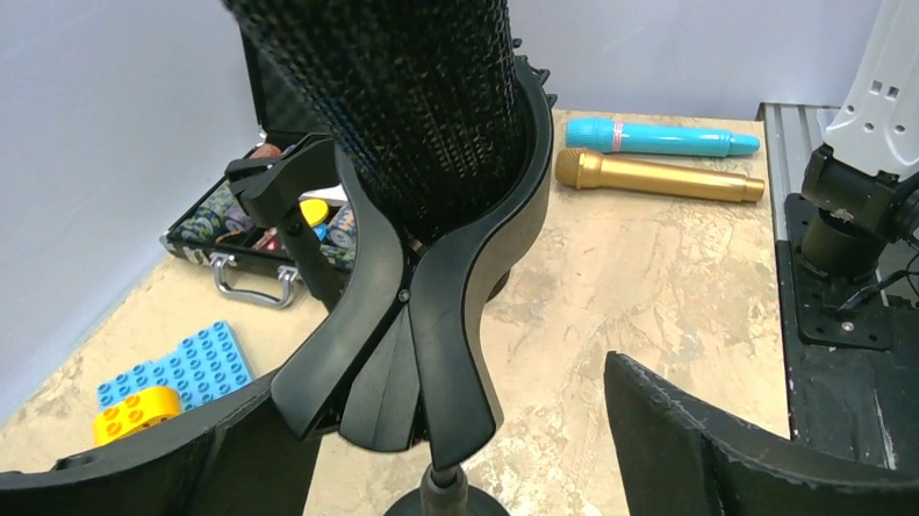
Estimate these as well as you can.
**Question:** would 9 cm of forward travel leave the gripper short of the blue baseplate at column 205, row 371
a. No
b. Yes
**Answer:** b

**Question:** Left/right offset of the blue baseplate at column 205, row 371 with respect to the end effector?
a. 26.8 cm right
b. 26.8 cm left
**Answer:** b

